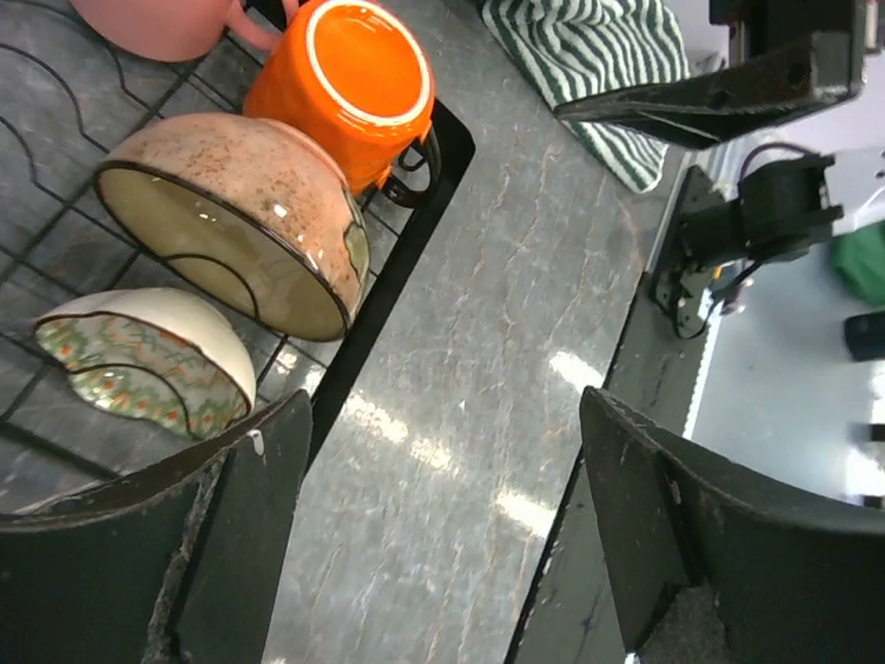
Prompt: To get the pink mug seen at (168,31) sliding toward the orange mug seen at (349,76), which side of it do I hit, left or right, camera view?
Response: left

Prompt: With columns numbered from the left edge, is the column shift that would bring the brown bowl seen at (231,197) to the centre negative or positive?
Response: positive

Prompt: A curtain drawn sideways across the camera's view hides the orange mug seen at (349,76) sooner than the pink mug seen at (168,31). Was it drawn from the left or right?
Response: right

